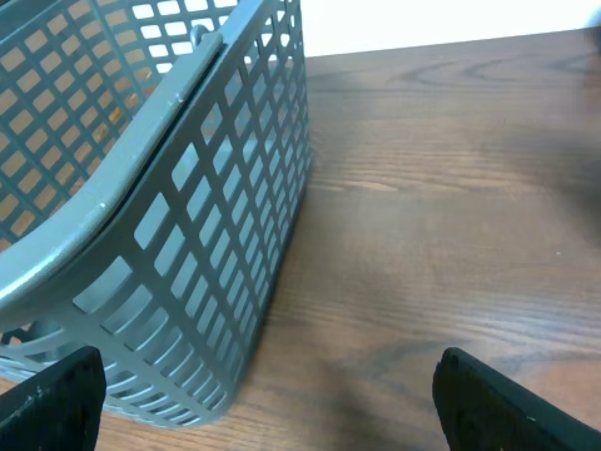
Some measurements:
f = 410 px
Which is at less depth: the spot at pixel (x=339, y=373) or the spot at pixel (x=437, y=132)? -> the spot at pixel (x=339, y=373)
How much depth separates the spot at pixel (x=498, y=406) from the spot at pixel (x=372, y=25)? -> 62.3 cm
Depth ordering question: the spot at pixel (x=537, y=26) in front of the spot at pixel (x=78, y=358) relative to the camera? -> no
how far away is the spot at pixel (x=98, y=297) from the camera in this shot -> 16.3 cm
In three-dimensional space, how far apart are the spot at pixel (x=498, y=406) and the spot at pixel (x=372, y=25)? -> 72.8 cm
